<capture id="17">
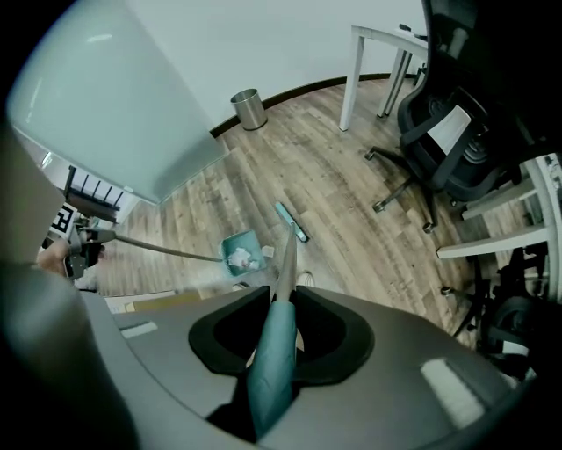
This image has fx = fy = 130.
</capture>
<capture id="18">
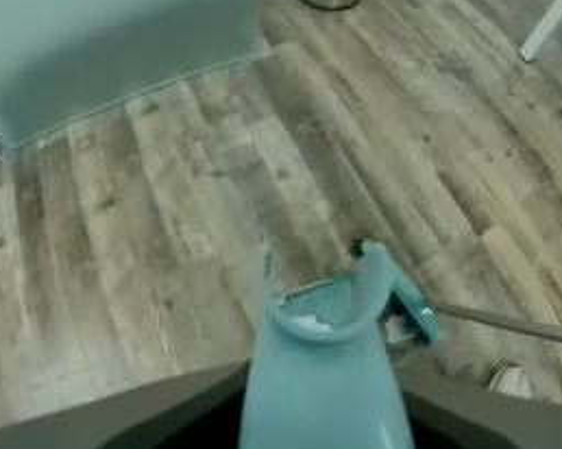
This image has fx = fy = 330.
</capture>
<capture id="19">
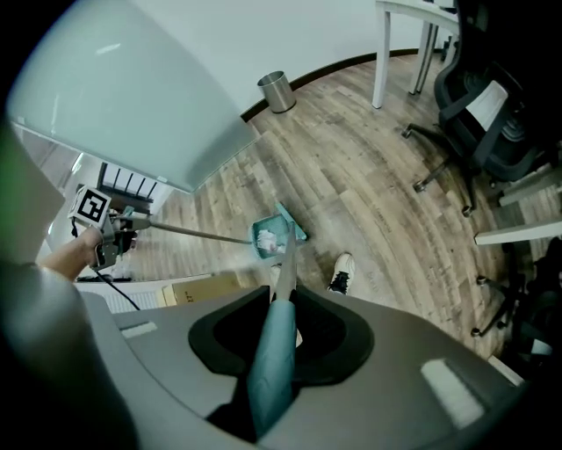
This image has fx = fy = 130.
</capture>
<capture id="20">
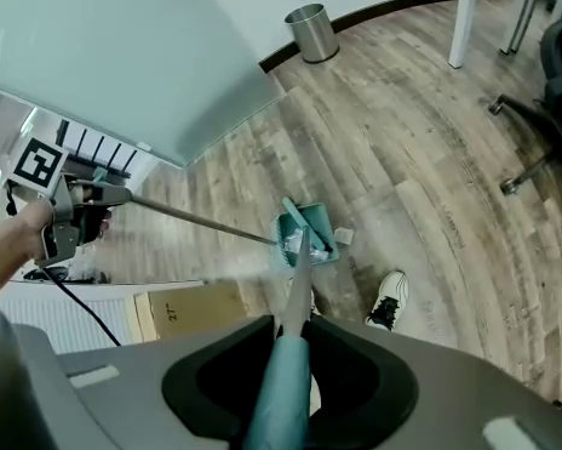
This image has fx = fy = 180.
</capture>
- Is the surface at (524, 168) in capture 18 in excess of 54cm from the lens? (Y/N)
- Y
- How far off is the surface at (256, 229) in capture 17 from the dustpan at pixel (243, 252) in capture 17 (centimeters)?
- 16.1cm
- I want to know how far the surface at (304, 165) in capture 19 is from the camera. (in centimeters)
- 79.7cm
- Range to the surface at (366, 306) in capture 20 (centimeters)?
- 59.3cm
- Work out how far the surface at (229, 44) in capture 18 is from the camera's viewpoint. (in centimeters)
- 86.4cm
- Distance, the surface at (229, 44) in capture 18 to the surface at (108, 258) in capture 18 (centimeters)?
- 67.0cm
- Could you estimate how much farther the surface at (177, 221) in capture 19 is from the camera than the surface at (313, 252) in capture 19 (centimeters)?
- 53.8cm
